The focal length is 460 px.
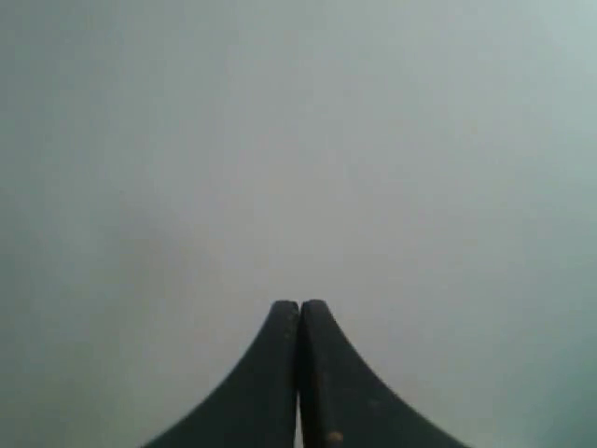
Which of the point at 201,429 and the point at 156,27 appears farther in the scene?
the point at 156,27

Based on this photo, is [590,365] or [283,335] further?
[590,365]

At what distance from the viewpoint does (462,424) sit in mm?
644

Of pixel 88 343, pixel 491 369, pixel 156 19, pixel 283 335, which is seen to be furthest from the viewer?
pixel 491 369

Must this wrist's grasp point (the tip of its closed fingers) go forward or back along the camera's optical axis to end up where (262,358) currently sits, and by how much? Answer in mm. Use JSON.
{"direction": "back", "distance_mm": 34}

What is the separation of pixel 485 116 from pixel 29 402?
600 mm

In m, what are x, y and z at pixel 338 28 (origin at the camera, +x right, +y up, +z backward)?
(0.042, 0.180, -0.469)

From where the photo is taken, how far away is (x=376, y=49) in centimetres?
47.9

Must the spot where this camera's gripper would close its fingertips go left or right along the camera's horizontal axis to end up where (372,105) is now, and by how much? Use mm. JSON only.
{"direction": "right", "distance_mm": 80}

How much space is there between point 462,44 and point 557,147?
6.61 inches

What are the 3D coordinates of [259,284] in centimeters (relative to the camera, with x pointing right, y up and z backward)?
(-4.2, -8.9, -52.1)

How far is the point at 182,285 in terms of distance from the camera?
507 millimetres

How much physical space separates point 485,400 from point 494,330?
11.6cm

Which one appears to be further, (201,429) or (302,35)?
(302,35)

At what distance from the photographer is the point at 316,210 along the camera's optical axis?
51.1 cm

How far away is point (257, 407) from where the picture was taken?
7.1 centimetres

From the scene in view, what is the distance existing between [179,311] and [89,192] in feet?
0.52

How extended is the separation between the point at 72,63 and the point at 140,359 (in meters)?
0.32

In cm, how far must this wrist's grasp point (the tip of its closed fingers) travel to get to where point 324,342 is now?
2.8

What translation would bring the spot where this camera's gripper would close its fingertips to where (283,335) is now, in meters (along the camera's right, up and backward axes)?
(-0.004, 0.007, 0.025)

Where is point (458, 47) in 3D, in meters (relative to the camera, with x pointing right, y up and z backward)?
(0.171, 0.168, -0.490)

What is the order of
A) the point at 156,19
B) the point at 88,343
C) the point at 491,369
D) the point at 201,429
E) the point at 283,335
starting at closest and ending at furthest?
the point at 201,429, the point at 283,335, the point at 156,19, the point at 88,343, the point at 491,369

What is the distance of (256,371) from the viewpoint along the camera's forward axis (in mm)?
82

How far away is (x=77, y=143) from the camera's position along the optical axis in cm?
45.8

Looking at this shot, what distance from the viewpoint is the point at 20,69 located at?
0.44 metres

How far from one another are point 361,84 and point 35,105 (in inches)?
12.71

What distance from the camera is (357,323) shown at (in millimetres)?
555
